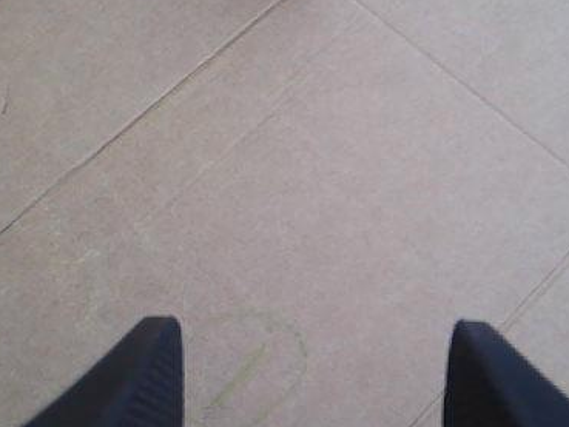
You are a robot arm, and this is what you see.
(1) Checking: how far is the flat lid panel at (275, 193) from the spot at pixel (438, 213)?
Solution: about 2.8 in
(2) How far from the spot at pixel (289, 117) is the spot at pixel (76, 236)?
Solution: about 4.3 in
(3) Tell me the distance from the camera to the flat lid panel at (275, 193).
Solution: about 13.2 in
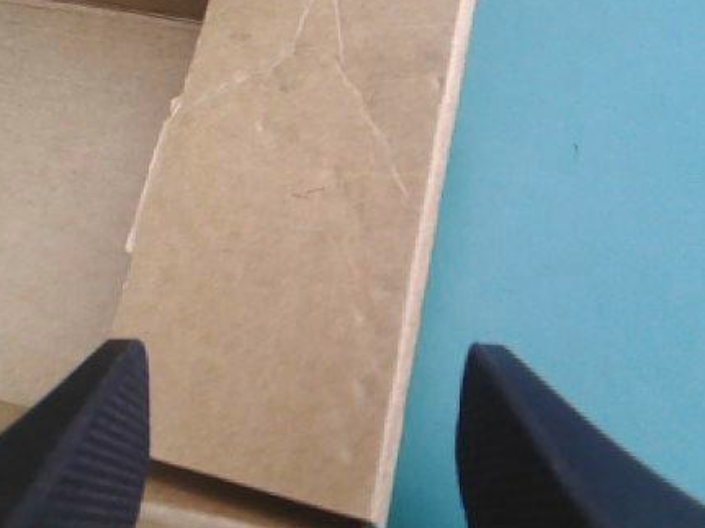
(4) Checking: how far is the spot at pixel (229, 236) from the spot at pixel (617, 465)?
Solution: about 6.3 in
(5) How far from the spot at pixel (548, 502) is the spot at pixel (530, 223)?
Solution: about 9.7 in
(6) Tell me the distance from the camera to the creased wall at (296, 242).
Solution: about 9.0 in
